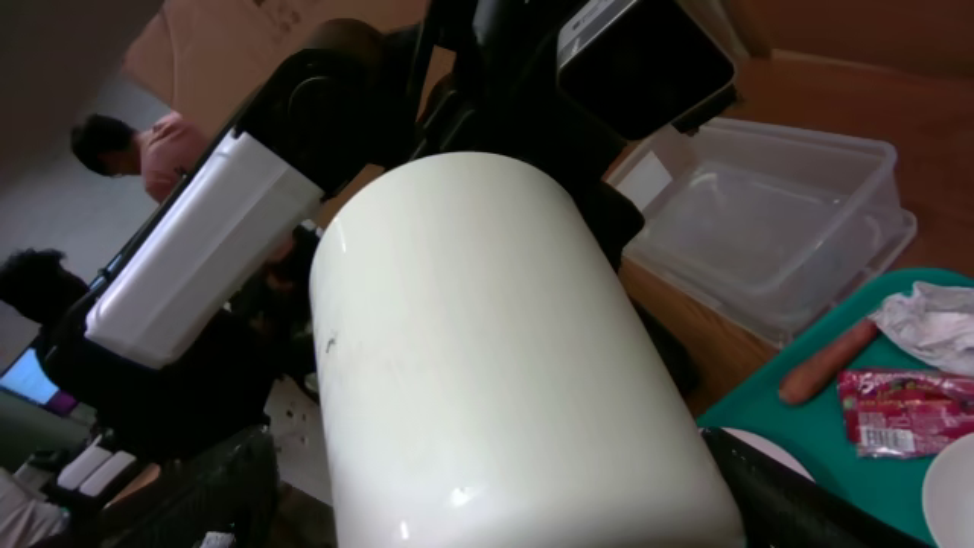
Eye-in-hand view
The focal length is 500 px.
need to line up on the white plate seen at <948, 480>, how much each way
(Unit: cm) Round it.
Right: 31 centimeters; down: 19 centimeters
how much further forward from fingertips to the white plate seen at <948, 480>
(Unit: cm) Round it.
17 centimeters
